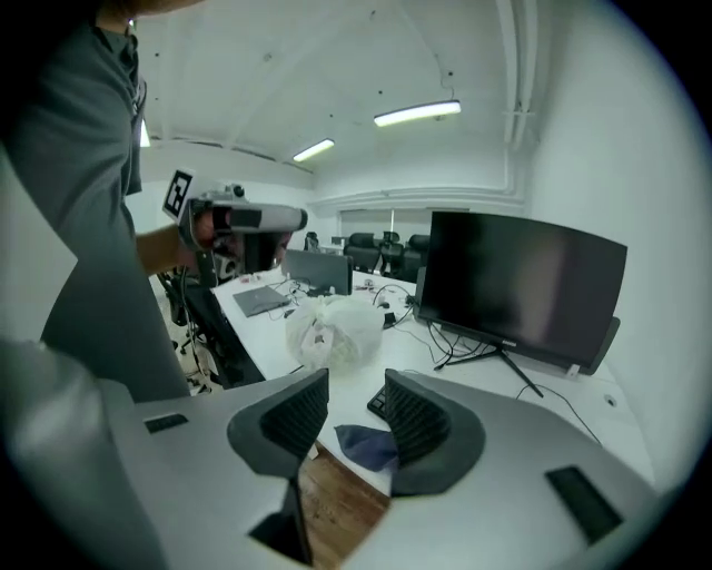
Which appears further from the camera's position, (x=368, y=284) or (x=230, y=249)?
(x=368, y=284)

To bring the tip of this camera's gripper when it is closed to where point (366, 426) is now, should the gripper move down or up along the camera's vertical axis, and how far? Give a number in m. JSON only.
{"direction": "down", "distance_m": 0.250}

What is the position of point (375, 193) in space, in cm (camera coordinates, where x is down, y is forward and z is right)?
(-211.1, 345.3, 43.7)

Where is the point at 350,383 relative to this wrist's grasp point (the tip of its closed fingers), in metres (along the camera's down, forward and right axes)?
(0.210, 0.315, -0.006)

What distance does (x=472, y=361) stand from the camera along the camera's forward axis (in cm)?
47.9

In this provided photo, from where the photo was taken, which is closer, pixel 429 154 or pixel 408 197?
pixel 429 154

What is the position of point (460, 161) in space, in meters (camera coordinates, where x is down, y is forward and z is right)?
(-2.202, 2.257, 1.826)

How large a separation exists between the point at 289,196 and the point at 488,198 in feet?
15.545

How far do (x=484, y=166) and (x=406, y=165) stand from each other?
1.469m

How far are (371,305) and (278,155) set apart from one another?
16.375ft

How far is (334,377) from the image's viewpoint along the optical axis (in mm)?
437

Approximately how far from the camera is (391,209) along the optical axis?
378.3 centimetres

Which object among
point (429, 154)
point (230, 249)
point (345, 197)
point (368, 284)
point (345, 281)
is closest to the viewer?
point (230, 249)

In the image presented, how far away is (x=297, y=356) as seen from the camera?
17.64 inches

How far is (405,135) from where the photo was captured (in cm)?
260.2

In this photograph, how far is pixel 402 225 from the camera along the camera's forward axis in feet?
12.316

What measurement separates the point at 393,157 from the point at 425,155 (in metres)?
0.701

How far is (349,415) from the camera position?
0.329 m

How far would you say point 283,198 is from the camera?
408.5cm

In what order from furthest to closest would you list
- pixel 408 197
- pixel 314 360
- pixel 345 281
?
pixel 408 197
pixel 345 281
pixel 314 360

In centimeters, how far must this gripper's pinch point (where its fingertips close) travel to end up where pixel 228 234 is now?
20.0

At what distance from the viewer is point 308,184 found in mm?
4532

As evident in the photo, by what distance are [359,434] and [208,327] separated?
0.676 m

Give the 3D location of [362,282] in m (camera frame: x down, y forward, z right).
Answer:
(-0.040, 1.309, 0.048)

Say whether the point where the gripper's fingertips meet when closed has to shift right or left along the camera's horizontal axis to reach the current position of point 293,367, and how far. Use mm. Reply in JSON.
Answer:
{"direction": "left", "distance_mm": 181}

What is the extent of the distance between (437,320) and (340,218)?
4819 mm

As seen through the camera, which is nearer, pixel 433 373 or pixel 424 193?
pixel 433 373
